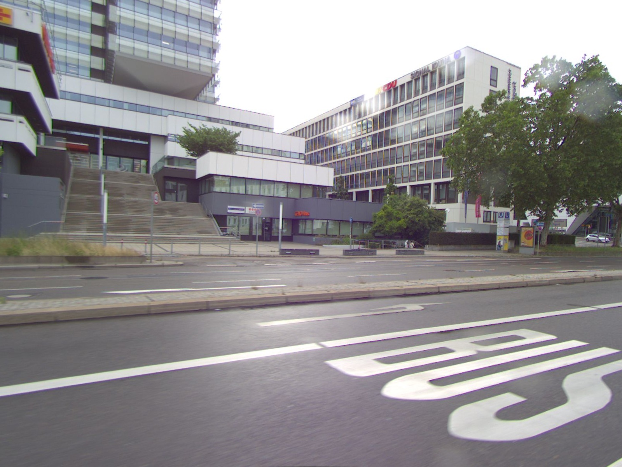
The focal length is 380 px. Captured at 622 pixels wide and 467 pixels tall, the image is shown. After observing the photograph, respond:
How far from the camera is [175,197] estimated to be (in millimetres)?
46676

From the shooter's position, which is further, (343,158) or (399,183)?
(343,158)

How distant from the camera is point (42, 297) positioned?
8917 millimetres

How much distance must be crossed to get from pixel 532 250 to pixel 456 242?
6.77 meters

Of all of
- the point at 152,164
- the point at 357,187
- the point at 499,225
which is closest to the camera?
the point at 499,225

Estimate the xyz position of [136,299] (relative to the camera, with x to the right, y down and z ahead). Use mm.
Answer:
(-3542, 1279, 7774)

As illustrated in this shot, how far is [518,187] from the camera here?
121ft

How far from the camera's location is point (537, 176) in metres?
33.0

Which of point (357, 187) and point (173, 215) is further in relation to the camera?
point (357, 187)

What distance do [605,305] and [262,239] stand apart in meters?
36.2

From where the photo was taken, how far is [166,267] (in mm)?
16419

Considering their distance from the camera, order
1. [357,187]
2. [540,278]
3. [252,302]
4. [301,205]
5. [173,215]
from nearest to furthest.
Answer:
[252,302] < [540,278] < [173,215] < [301,205] < [357,187]

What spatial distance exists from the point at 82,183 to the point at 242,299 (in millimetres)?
44300

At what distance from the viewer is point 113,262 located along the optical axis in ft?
56.0

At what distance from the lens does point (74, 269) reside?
15761 mm

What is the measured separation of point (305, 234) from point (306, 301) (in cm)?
3591

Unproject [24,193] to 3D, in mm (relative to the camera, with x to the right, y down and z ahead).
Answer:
(-23601, -3121, 31645)

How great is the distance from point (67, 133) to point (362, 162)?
48892 mm

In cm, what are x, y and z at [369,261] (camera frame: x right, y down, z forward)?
(333, 153, 2157)

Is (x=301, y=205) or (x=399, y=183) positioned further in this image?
(x=399, y=183)

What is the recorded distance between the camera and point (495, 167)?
3465 centimetres

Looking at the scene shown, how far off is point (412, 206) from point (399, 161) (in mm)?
21155

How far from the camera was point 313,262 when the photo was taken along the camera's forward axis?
21.5 meters
